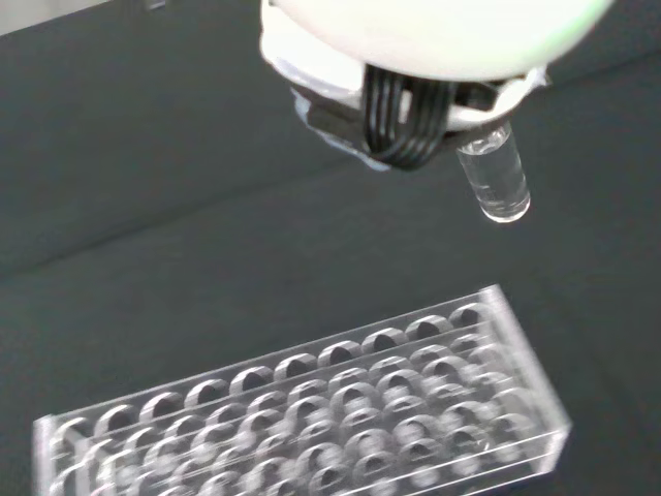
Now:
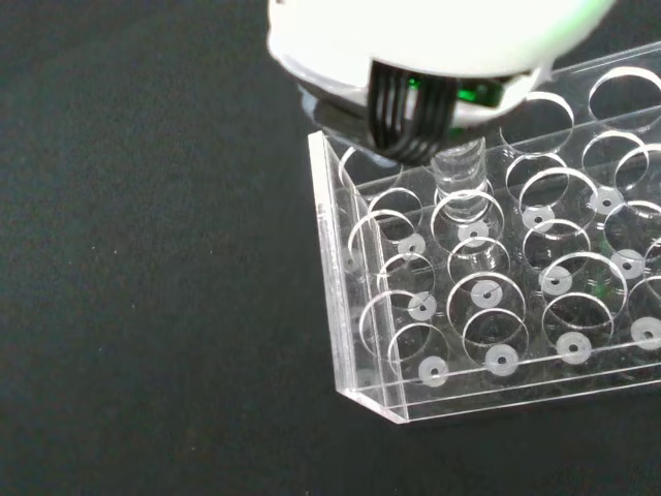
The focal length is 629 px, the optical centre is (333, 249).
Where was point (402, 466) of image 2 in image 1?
out of view
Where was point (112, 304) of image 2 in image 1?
out of view
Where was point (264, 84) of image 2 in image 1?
[48, 356]
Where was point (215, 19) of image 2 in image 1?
[21, 307]
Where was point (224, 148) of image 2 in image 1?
[13, 403]
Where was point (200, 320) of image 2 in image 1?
out of view
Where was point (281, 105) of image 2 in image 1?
[57, 372]
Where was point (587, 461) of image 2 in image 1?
out of view
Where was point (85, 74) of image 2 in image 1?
out of view
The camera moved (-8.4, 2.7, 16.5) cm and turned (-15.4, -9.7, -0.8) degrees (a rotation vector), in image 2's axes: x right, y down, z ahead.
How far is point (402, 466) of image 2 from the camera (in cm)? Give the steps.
Match in image 1: out of view, so can't triangulate
Estimated depth ≈ 21.9 cm
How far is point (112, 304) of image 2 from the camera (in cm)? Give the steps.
Match in image 1: out of view, so can't triangulate
Estimated depth ≈ 27.5 cm
